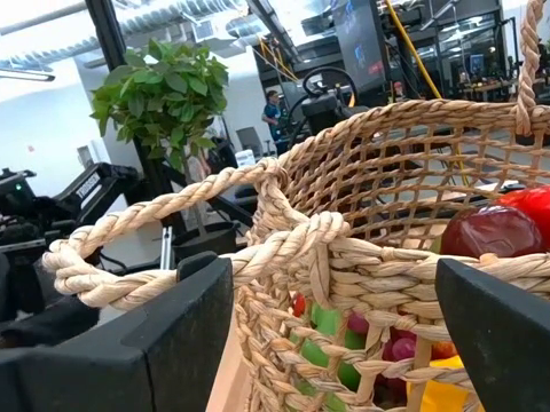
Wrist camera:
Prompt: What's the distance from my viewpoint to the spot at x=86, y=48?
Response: It's 409.7cm away.

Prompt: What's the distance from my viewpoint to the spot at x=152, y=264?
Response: It's 88.8cm away.

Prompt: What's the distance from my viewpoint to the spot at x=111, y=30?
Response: It's 85.8cm away.

